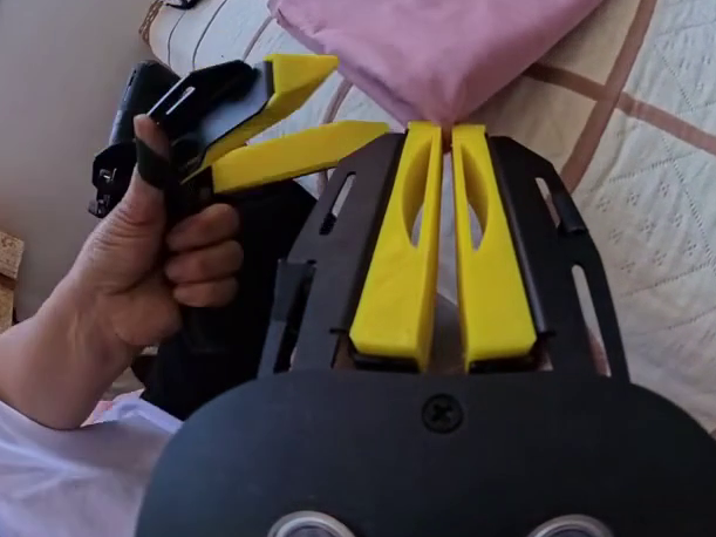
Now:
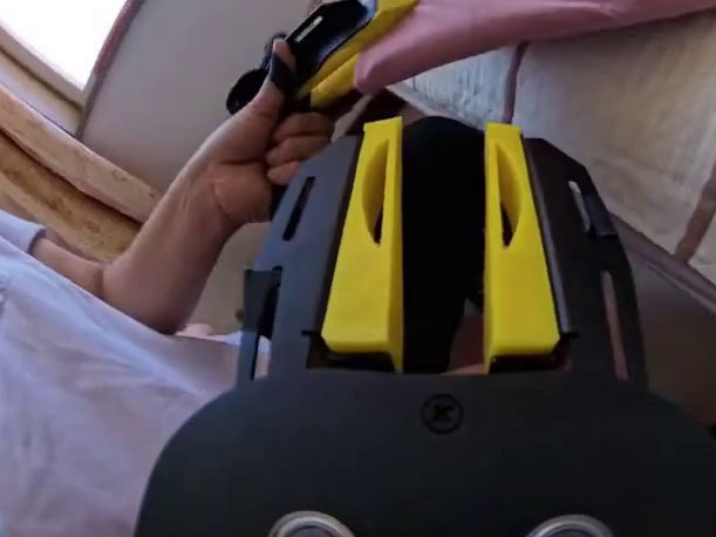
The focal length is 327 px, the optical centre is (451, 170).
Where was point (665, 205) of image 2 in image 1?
hidden
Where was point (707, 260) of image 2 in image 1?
hidden
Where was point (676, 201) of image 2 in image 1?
hidden
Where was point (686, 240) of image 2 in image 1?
hidden
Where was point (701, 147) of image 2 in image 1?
hidden
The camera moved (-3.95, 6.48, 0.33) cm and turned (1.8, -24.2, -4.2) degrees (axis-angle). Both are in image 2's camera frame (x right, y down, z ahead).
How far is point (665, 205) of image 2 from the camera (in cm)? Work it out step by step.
Match in image 1: hidden, so can't triangulate
Estimated depth ≈ 17.5 cm
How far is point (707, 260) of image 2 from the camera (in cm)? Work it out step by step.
Match in image 1: hidden, so can't triangulate
Estimated depth ≈ 15.7 cm
